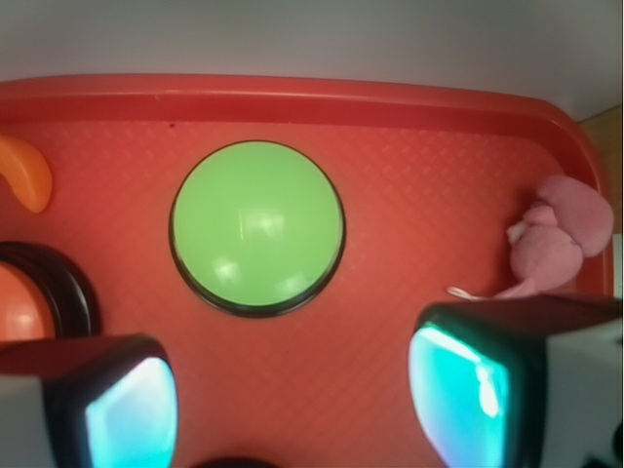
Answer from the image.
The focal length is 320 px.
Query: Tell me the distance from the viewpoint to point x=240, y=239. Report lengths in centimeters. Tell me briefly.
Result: Point x=240, y=239 is at a depth of 13.7 cm.
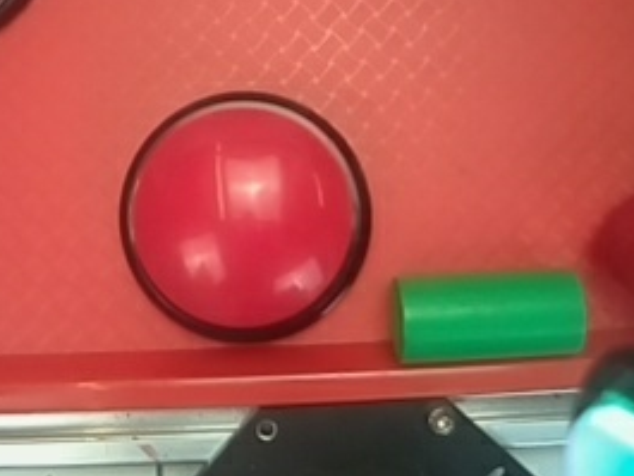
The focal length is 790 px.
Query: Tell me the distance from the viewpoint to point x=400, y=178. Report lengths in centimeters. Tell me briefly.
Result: Point x=400, y=178 is at a depth of 29.0 cm.
